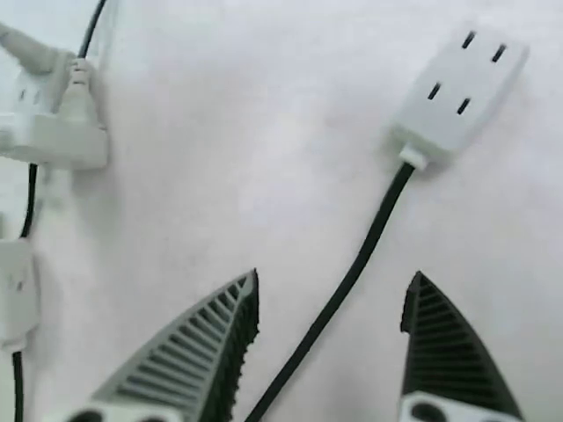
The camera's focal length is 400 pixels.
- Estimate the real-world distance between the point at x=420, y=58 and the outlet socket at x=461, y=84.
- Around 2.5 centimetres, point to point.
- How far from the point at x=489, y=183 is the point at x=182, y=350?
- They're about 13.5 centimetres apart.
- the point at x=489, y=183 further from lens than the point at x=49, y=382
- no
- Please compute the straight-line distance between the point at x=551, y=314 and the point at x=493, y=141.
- About 7.1 centimetres, straight-line.
